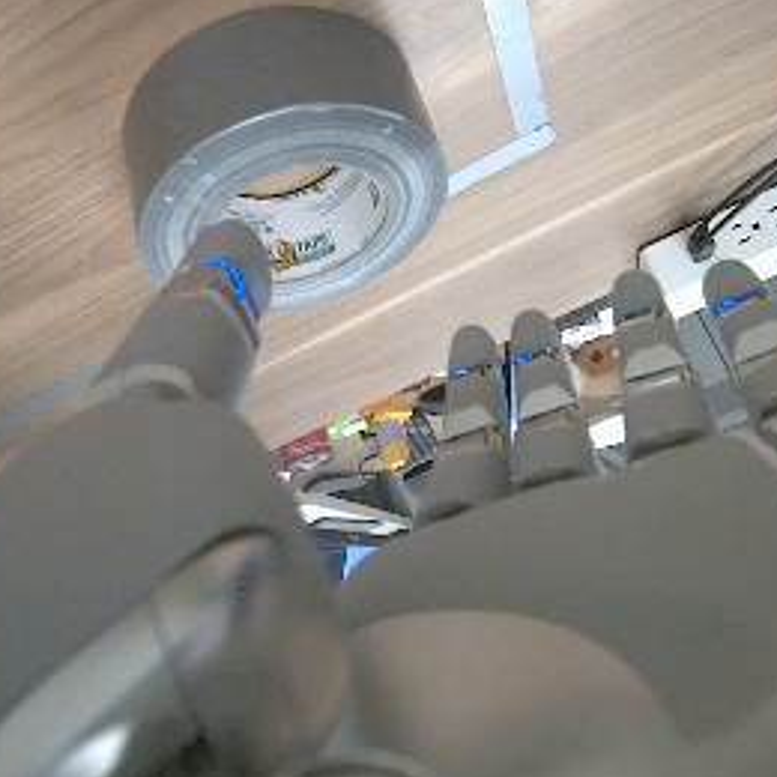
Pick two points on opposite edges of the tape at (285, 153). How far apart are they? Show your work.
Physical span: about 12.2 cm
Edges: (130, 180), (435, 136)
Span in the image = sqrt((435 - 130)^2 + (180 - 136)^2) = 308 px
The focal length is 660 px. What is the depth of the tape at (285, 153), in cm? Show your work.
Depth = focal length * physical span / span in the image = 660 * 12.2 / 308 = 26.1 cm
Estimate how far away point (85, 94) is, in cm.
26.5
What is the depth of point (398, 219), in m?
0.316
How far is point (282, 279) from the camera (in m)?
0.331
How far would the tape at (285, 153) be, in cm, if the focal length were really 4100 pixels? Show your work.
Depth = focal length * physical span / span in the image = 4100 * 12.2 / 308 = 162.4 cm
